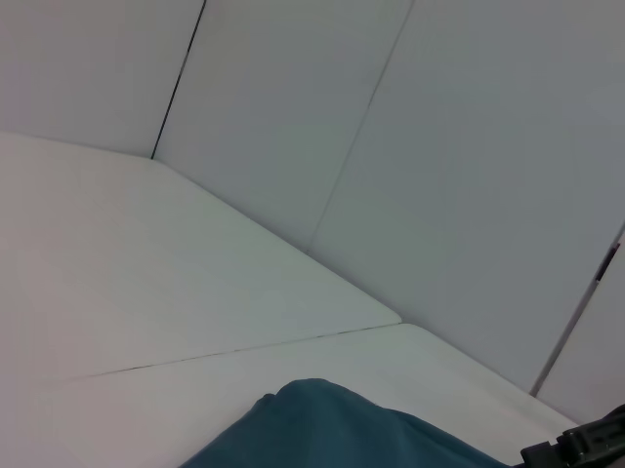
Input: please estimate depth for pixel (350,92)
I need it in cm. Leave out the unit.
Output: 90.9
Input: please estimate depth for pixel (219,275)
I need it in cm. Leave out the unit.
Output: 69.0
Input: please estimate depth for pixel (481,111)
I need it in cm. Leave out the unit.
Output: 79.3
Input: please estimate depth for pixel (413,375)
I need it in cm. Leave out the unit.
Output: 64.0
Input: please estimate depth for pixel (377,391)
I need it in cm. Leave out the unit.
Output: 56.9
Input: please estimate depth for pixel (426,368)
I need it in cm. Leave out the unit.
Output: 67.7
